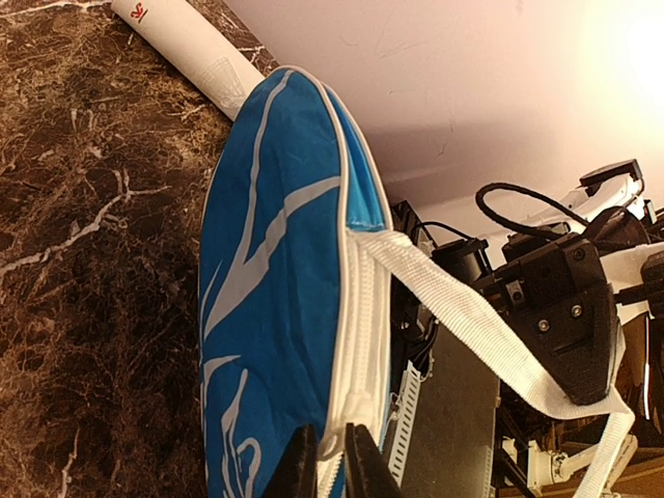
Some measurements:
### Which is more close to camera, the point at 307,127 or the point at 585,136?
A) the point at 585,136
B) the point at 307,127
B) the point at 307,127

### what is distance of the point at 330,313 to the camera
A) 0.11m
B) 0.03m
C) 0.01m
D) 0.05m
A) 0.11m

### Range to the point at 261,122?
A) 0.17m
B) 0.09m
A) 0.17m

